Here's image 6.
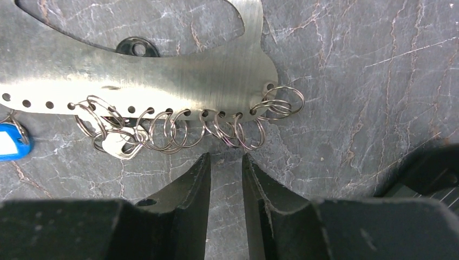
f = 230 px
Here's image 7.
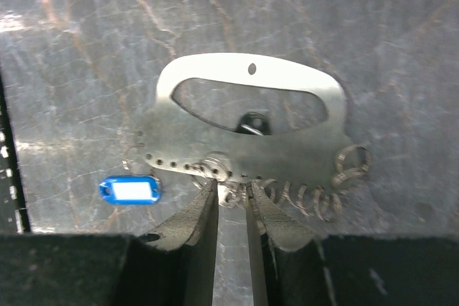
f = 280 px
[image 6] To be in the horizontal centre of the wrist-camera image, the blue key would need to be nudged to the right.
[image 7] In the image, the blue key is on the left.
